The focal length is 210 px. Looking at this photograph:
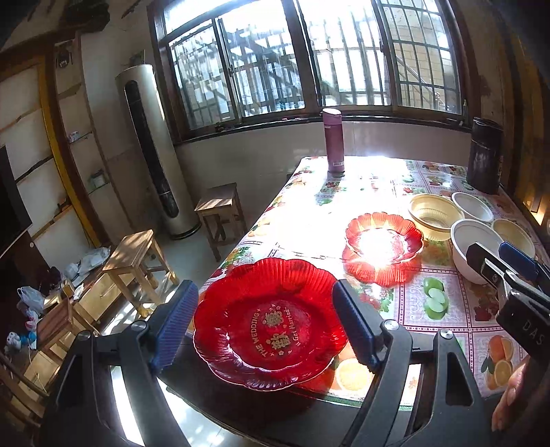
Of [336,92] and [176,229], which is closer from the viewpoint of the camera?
[336,92]

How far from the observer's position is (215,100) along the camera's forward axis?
162.5 cm

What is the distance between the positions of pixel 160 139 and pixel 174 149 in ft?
1.096

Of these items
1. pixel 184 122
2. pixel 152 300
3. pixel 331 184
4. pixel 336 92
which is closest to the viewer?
pixel 331 184

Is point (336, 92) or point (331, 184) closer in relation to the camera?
point (331, 184)

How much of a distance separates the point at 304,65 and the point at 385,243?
1.474 m

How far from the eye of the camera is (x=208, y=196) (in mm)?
1527

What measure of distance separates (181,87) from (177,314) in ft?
7.352

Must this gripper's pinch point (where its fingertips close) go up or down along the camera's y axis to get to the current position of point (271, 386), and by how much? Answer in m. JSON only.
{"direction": "down", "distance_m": 0.124}

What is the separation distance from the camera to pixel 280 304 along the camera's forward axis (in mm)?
303

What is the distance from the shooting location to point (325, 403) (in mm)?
169

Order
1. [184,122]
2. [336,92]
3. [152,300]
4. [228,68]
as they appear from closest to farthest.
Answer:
1. [152,300]
2. [336,92]
3. [228,68]
4. [184,122]

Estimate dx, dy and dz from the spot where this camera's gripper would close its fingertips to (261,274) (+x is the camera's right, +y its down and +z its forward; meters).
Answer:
(-0.004, 0.042, 0.195)

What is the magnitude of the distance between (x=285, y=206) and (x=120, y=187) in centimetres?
168.5

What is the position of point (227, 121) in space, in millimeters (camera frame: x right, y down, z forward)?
(-320, -909, 1679)

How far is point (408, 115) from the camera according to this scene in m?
1.083

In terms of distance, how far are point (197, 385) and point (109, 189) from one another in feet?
6.047

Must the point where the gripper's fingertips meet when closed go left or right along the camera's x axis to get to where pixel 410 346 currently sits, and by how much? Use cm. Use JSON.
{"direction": "right", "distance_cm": 5.5}

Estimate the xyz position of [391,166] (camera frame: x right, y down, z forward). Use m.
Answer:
(0.472, -0.218, 0.666)

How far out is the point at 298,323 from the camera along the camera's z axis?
270mm

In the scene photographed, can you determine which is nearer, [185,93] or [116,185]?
[116,185]

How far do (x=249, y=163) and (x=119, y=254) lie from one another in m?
1.215

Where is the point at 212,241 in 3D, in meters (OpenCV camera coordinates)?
(-0.374, 0.116, 1.515)

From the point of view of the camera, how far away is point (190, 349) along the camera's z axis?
254 mm

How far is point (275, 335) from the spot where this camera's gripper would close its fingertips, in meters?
0.172

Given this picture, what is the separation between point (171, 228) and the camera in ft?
6.412

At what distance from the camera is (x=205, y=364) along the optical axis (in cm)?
23.2
